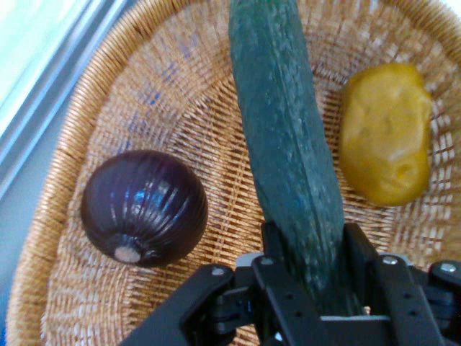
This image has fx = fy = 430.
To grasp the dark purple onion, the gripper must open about 77 millimetres.
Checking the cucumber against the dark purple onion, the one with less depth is the cucumber.
